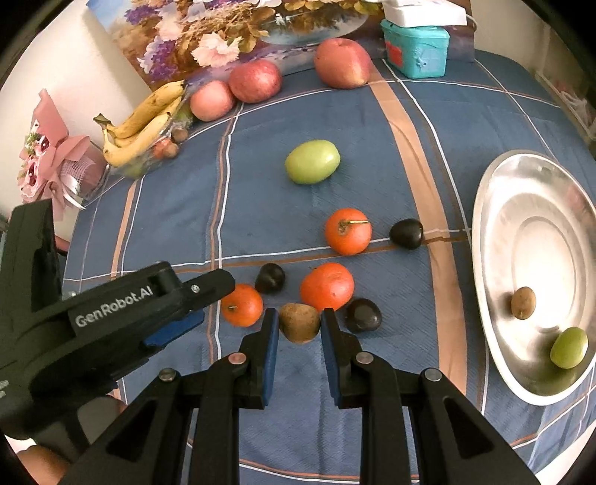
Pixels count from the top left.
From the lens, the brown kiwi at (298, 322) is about 119 mm away.
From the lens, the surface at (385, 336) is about 156 mm away.
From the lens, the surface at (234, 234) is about 224 mm away.
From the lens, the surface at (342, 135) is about 215 mm away.
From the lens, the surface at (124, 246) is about 292 mm away.
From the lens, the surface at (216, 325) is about 202 mm away.
